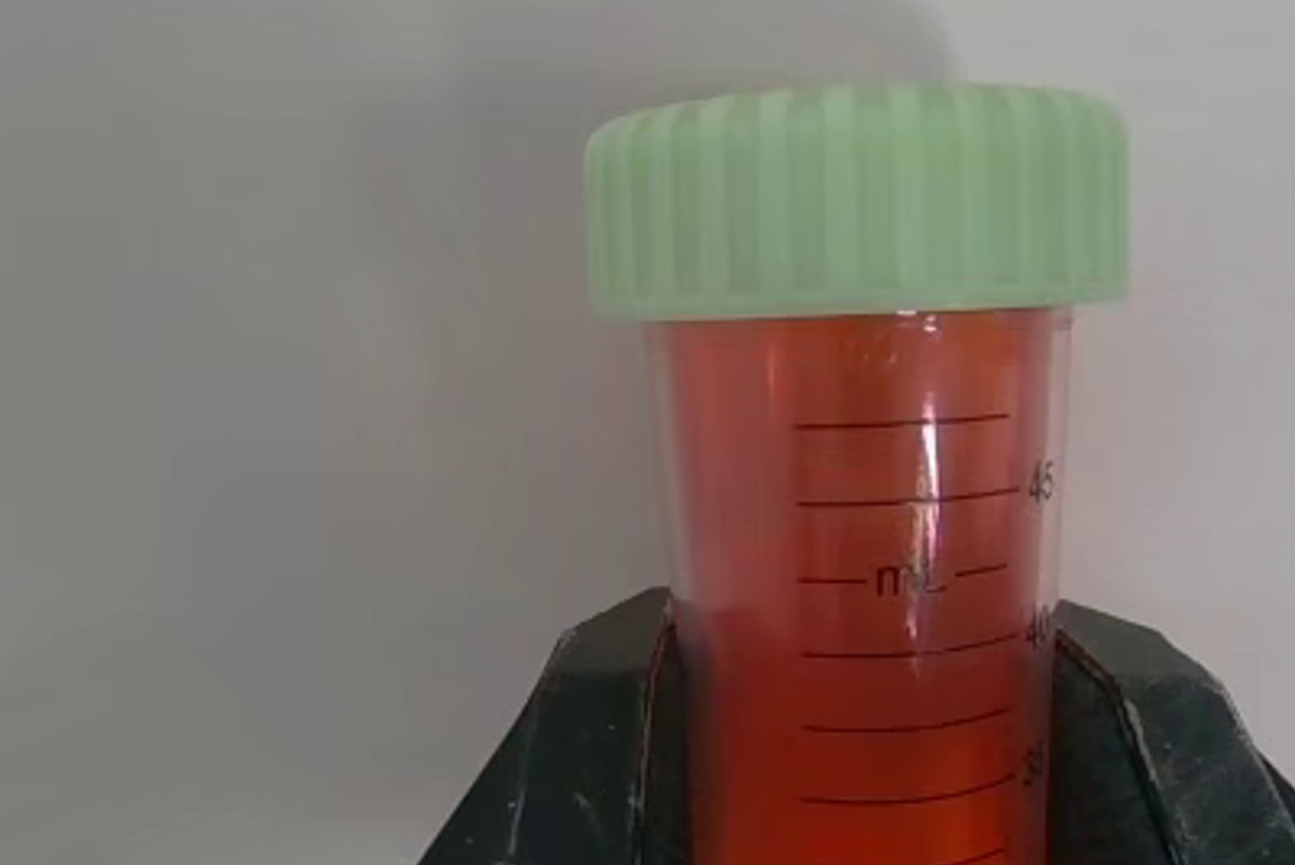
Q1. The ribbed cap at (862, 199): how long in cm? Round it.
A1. 3 cm

